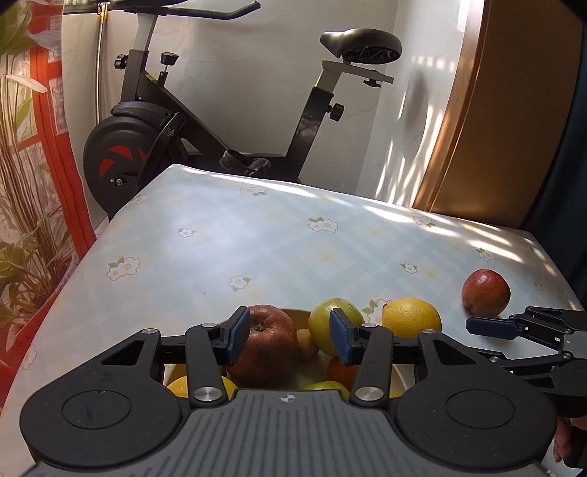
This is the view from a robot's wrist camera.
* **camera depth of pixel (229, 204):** 412 millimetres
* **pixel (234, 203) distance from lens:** 417 millimetres
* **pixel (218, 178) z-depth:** 479 millimetres
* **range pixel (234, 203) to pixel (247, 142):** 736 millimetres
